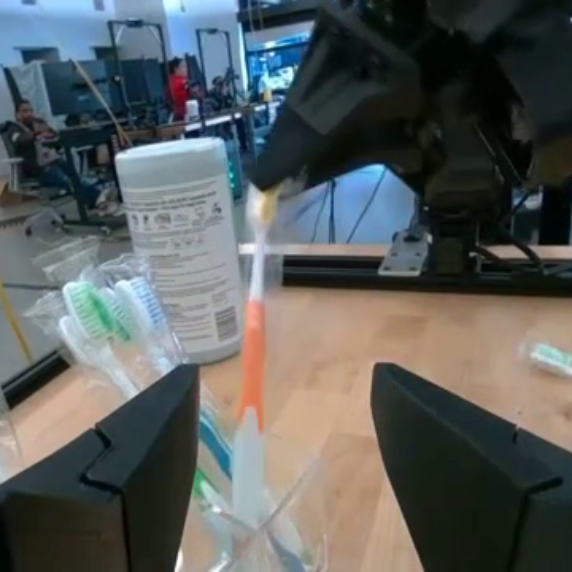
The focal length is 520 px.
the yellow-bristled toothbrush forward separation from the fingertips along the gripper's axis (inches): 5
